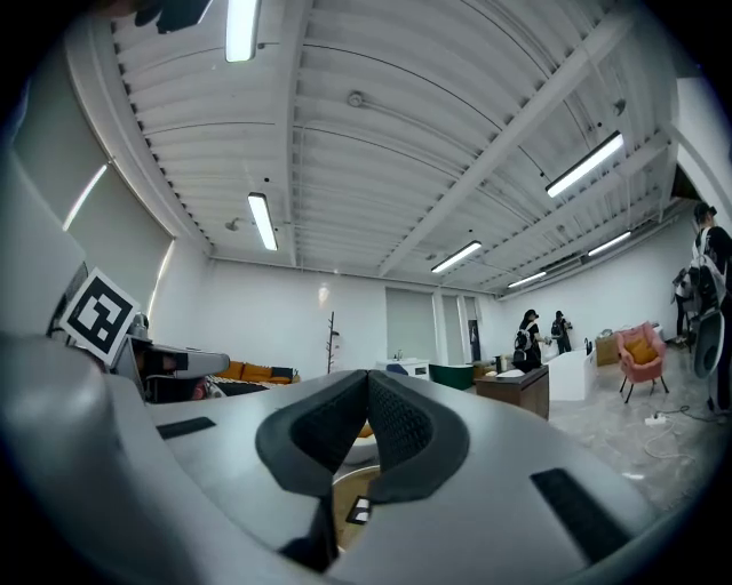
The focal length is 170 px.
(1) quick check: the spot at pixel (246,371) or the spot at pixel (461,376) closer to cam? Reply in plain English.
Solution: Of the spot at pixel (246,371) and the spot at pixel (461,376), the lower depth value goes to the spot at pixel (246,371).
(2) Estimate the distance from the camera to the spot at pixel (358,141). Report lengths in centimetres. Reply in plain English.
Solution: The camera sees the spot at pixel (358,141) at a depth of 140 cm.
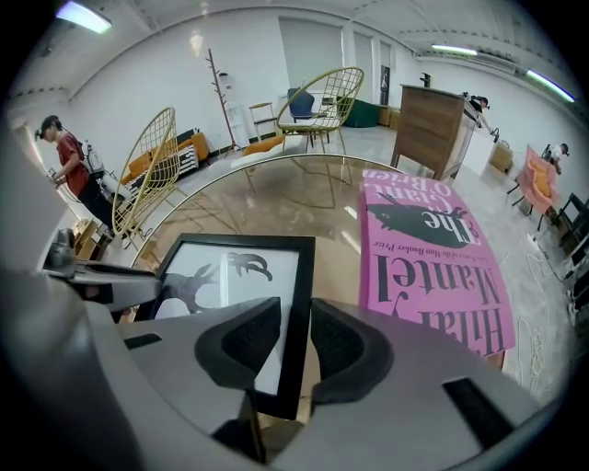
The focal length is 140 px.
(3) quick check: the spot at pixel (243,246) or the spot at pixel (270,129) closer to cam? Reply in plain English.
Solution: Of the spot at pixel (243,246) and the spot at pixel (270,129), the lower depth value goes to the spot at pixel (243,246).
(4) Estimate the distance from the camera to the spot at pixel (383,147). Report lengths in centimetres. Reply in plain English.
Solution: The camera sees the spot at pixel (383,147) at a depth of 160 cm.
